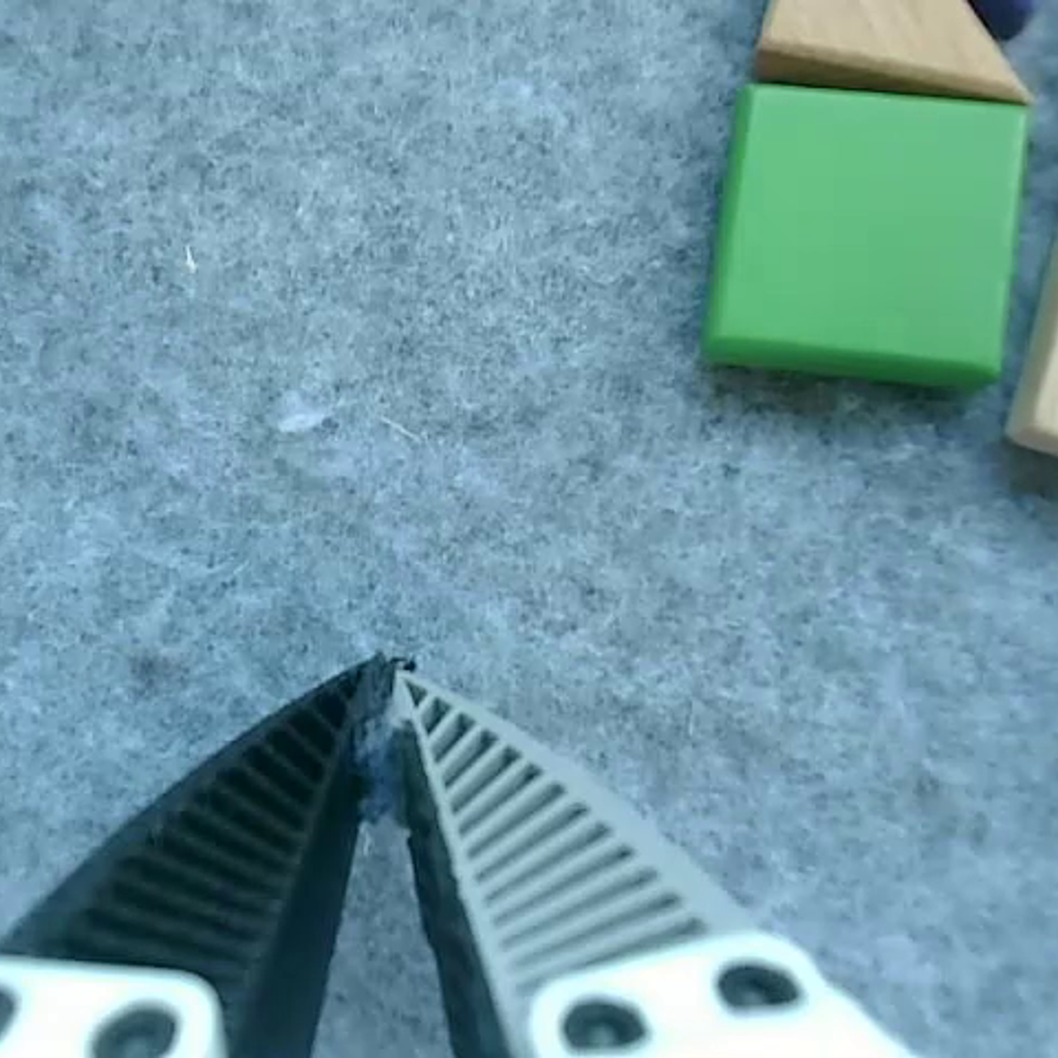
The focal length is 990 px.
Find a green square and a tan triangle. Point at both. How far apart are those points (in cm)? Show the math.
Green square: pixel (869, 225), depth ≈ 12.2 cm
Tan triangle: pixel (878, 45), depth ≈ 12.4 cm
Difference across the image ≈ 2.3 cm
Depth difference = 12.4 − 12.2 = 0.2 cm
Total distance = √(difference across the image² + depth difference²) = √(2.3² + 0.2²) = 2.3 cm
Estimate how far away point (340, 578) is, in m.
0.14
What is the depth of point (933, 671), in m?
0.12
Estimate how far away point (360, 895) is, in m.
0.13
